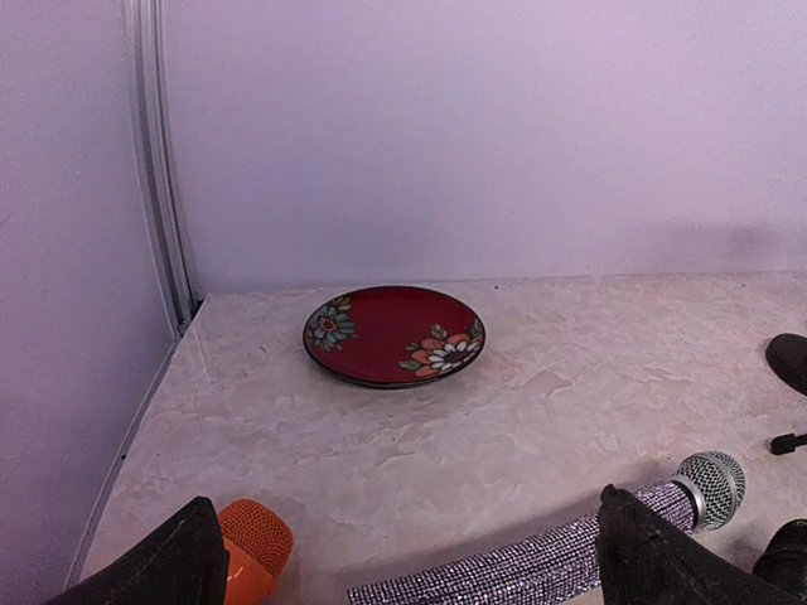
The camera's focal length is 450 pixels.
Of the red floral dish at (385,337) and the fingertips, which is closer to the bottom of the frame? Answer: the fingertips
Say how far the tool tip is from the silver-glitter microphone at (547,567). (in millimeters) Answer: 125 mm
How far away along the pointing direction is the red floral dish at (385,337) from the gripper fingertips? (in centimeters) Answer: 28.6 cm
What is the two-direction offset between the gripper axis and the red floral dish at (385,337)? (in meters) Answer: 0.017 m to the left, then 0.117 m down
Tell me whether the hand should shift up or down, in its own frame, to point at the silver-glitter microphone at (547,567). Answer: down
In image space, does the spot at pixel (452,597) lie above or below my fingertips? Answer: below
